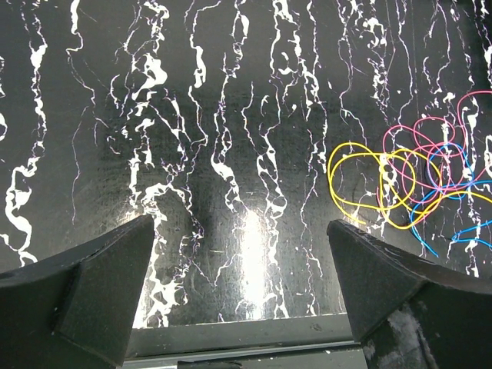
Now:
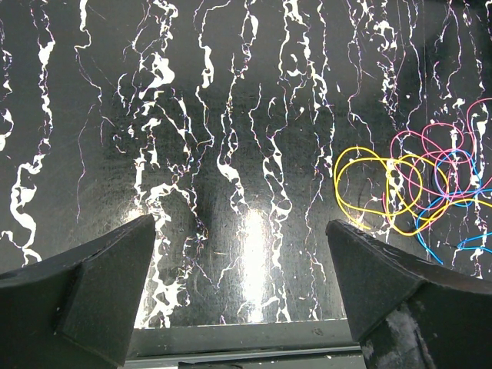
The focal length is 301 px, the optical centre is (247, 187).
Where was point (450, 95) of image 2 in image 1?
[440, 90]
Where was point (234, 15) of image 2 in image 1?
[225, 15]
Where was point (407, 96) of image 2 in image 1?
[398, 91]
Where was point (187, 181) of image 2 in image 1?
[182, 180]
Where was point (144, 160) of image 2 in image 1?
[138, 160]
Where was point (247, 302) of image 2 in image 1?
[245, 299]
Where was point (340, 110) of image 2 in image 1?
[332, 106]
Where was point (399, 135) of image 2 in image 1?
[391, 130]
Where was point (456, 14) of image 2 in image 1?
[444, 9]
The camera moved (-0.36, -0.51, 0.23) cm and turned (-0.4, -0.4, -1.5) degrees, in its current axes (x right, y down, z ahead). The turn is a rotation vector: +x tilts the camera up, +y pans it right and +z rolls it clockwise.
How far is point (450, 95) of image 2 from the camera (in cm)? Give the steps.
In image 1: (440, 90)
Lens distortion: small
Corrected for the turn = (440, 90) rotated by (0.4, 0.4, 1.5) degrees = (446, 92)
Parallax in x = 446 - 450 = -4 px, too small to triangulate
Depth by eye ~ 41.7 cm
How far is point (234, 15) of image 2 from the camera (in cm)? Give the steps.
In image 1: (225, 15)
Lens distortion: small
Corrected for the turn = (225, 15) rotated by (0.4, 0.4, 1.5) degrees = (232, 12)
Parallax in y = 12 - 15 = -3 px, too small to triangulate
Depth by eye ~ 37.0 cm
